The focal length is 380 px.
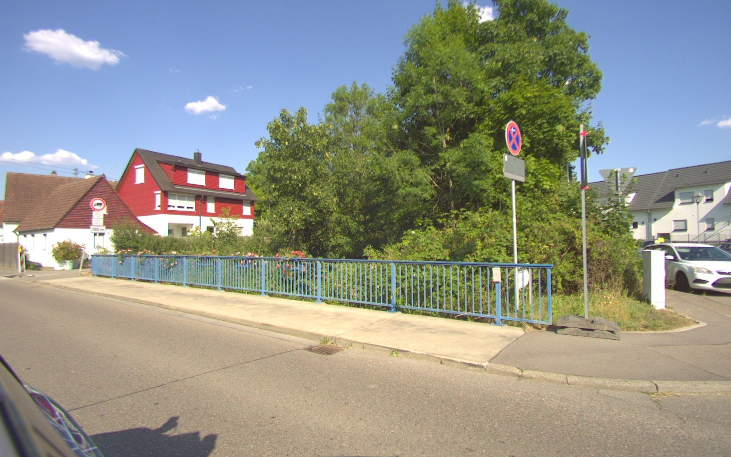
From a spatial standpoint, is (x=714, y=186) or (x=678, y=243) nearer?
(x=678, y=243)

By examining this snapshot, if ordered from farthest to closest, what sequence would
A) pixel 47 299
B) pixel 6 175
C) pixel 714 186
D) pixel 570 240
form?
pixel 6 175, pixel 714 186, pixel 47 299, pixel 570 240

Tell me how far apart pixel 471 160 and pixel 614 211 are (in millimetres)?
4240

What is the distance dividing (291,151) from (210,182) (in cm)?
2401

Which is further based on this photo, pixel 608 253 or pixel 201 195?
pixel 201 195

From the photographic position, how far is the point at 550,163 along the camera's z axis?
500 inches

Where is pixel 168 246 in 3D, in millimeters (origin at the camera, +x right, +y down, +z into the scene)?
(-9368, 921, 18589)

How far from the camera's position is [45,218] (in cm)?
2994

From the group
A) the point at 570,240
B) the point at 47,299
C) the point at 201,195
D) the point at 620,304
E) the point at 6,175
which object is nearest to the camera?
the point at 620,304

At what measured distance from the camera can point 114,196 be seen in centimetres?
3110

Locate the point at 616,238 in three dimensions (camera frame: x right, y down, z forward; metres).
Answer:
(5.56, 0.24, 8.22)

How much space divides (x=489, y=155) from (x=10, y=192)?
53.2 meters

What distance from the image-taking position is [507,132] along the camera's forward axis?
6.54 metres

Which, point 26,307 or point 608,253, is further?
point 26,307

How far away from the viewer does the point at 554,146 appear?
13.1 meters

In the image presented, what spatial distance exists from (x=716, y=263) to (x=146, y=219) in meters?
39.2

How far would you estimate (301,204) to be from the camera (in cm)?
1745

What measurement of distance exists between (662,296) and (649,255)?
0.83 metres

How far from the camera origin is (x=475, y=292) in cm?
858

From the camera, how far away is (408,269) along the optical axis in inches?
325

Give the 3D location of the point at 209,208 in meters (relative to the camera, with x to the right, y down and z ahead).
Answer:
(-15.16, -1.87, 38.46)

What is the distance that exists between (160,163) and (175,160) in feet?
9.78

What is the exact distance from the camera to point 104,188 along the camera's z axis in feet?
99.9
